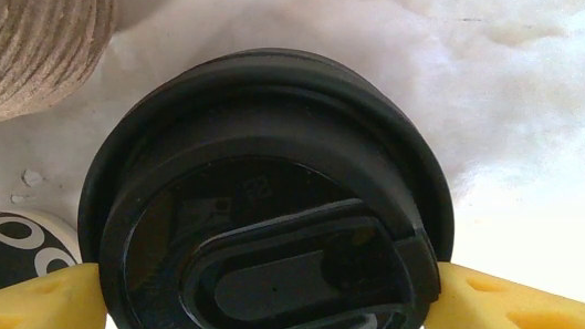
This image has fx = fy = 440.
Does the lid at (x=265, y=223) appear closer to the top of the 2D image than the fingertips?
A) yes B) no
A
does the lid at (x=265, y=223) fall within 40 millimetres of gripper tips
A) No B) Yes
B
